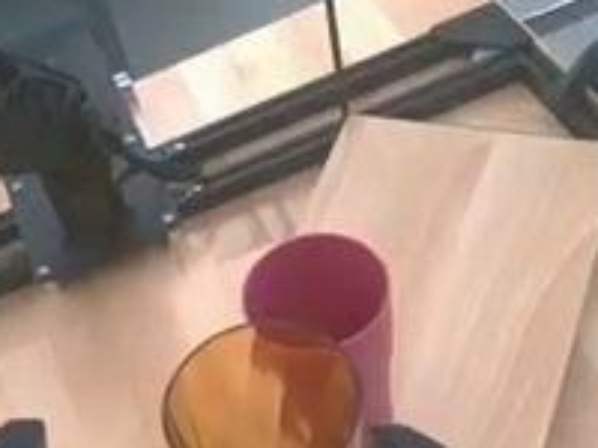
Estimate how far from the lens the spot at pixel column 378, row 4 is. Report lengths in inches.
About 36.6 inches from the camera.

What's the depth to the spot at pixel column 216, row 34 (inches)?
Somewhere near 94.6 inches.

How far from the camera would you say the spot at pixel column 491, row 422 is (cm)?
The spot at pixel column 491, row 422 sits about 59.4 centimetres away.

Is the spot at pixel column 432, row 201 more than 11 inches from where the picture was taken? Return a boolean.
true

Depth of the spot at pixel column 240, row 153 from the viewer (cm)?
Somewhere near 83.5 centimetres.

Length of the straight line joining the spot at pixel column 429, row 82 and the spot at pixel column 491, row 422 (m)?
My estimate is 0.348 metres.

